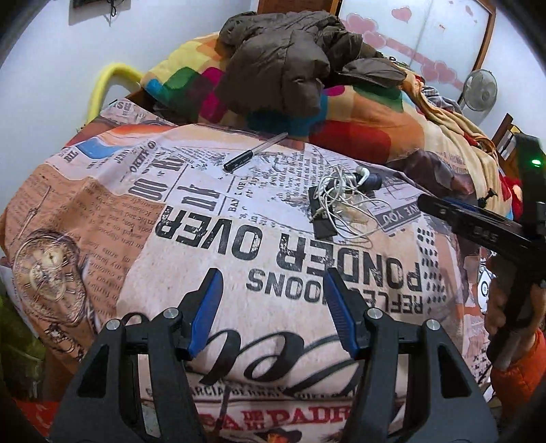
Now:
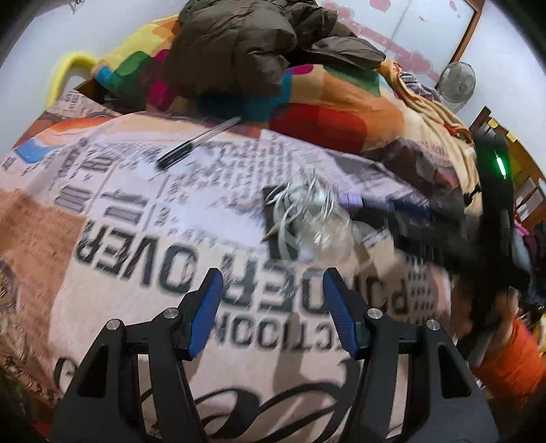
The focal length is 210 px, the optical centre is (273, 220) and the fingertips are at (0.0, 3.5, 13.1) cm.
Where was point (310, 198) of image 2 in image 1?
[344, 197]
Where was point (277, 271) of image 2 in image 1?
[320, 247]
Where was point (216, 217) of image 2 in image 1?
[275, 208]
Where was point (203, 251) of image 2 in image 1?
[266, 231]
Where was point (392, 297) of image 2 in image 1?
[408, 276]
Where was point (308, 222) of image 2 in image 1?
[343, 215]
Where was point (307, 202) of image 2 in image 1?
[342, 200]
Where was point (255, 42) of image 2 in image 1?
[298, 71]
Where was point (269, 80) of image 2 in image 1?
[310, 103]
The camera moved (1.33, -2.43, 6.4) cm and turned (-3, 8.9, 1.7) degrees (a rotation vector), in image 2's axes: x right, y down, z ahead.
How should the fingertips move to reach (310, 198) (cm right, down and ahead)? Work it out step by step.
Same point in image 1: (344, 197)
Lens distortion: too large to triangulate
Depth ≈ 20.3 cm
Right of the camera = (x - centre x) × depth / focal length = (310 - 273) × 20.3 / 210 = 3.6 cm
Down from the camera = (y - centre y) × depth / focal length = (198 - 220) × 20.3 / 210 = -2.1 cm
From the fingertips = (right, down, depth) - fingertips = (3.6, -2.1, 20.3) - (0.0, 3.5, 13.1) = (3.6, -5.6, 7.2) cm
Would closing now pinch that exact spot? no
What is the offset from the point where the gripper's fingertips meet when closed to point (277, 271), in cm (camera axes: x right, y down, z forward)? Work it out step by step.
Same point in image 1: (320, 247)
Lens distortion: small
Corrected for the turn = (320, 247) rotated by (3, -8.9, -1.7) degrees = (287, 235)
Disparity in y = 235 - 271 = -36 px
Pixels from centre = 235 - 220 = 15 px
Depth = (focal length × move down - pixels from centre × move ahead) / disparity = (210 × (-2.43) - 15 × 6.4) / (-36) = (-510.3 - 96) / (-36) = -606.3 / (-36) = 16.8 cm
Right of the camera = (x - centre x) × depth / focal length = (277 - 273) × 16.8 / 210 = 0.3 cm
Down from the camera = (y - centre y) × depth / focal length = (271 - 220) × 16.8 / 210 = 4.1 cm
From the fingertips = (right, down, depth) - fingertips = (0.3, 4.1, 16.8) - (0.0, 3.5, 13.1) = (0.3, 0.6, 3.7) cm
Would closing now pinch that exact spot? no
